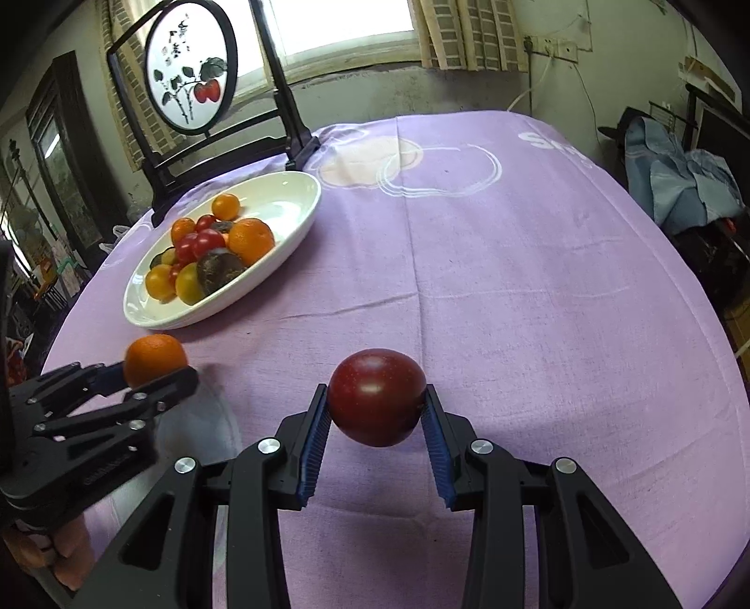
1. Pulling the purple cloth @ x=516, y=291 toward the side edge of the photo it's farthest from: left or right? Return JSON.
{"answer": "left"}
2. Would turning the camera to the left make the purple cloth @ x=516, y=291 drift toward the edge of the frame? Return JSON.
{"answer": "yes"}
